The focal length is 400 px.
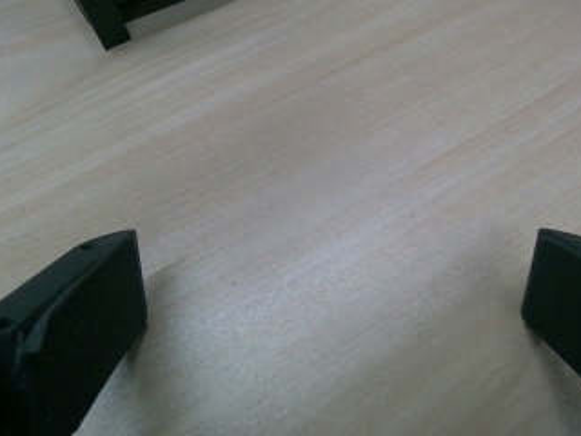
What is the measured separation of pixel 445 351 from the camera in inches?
3.72

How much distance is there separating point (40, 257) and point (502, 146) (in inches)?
5.48

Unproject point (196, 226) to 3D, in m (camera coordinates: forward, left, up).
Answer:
(0.112, 0.026, -0.002)

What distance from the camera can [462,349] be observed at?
0.10m

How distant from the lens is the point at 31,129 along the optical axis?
0.13 meters

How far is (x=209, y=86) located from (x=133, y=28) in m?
0.04

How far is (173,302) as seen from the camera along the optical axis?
0.10 meters

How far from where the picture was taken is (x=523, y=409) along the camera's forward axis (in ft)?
0.29

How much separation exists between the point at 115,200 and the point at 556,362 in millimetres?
121

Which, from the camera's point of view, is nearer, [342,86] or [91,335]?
[91,335]

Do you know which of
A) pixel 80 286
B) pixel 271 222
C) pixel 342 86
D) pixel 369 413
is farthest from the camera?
pixel 342 86

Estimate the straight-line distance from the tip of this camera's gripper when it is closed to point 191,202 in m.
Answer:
0.04

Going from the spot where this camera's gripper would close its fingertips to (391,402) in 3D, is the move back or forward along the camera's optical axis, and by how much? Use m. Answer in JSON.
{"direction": "back", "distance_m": 0.024}

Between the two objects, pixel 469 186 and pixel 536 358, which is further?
pixel 469 186

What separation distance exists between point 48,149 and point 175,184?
0.04 metres

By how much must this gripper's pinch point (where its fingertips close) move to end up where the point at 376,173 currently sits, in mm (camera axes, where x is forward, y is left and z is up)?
(5, -15, 21)

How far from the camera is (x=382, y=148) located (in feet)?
0.40

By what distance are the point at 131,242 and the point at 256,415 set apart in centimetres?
4.8

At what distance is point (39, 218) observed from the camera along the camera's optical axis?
0.11 meters

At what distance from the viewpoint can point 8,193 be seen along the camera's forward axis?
118 millimetres

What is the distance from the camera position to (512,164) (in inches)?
4.67

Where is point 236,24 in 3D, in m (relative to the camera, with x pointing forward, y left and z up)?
(0.149, 0.020, 0.073)

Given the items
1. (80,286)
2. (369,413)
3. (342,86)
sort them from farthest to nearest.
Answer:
1. (342,86)
2. (369,413)
3. (80,286)

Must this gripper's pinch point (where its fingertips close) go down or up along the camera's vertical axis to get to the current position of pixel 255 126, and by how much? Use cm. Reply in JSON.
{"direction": "up", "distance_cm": 3.7}

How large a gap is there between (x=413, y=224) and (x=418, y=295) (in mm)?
20

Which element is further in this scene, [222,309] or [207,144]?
[207,144]

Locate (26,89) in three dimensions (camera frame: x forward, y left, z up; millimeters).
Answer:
(136, 91, 44)
